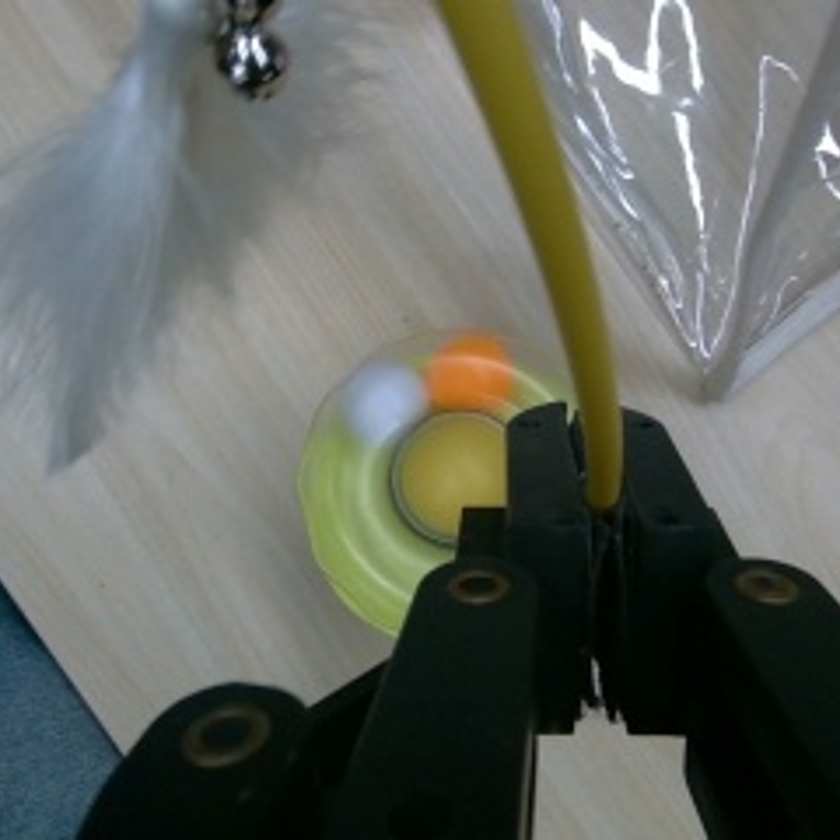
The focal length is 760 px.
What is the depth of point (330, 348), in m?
0.264
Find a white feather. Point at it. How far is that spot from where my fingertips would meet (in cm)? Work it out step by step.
Where the fingertips would meet: at (573, 463), depth ≈ 11.2 cm
White feather: at (134, 211), depth ≈ 25.7 cm
Forward = object depth - fingertip depth = 25.7 - 11.2 = 14.5 cm
Right of the fingertips ≈ -13.7 cm
Down from the fingertips ≈ -7.7 cm
Distance = √(forward² + right² + down²) = √(14.5² + (-13.7)² + (-7.7)²) = 21.4 cm
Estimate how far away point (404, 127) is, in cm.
27.2
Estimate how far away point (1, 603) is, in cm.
30.0
